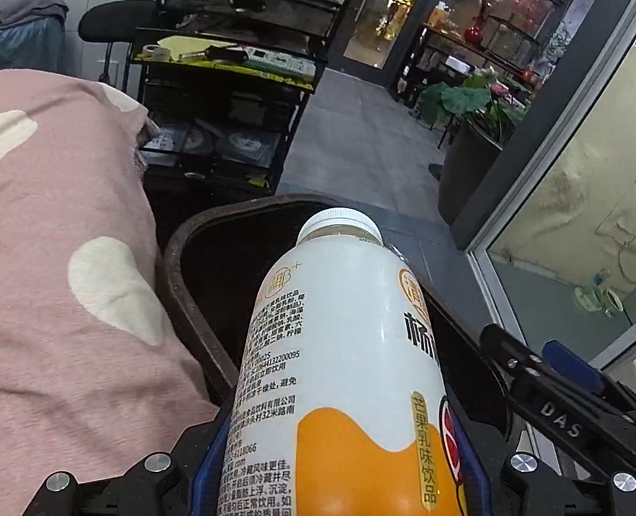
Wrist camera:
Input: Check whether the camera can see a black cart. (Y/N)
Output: Y.
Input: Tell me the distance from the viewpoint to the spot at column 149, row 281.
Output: 22.1 cm.
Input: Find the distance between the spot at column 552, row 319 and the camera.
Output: 138.5 cm.
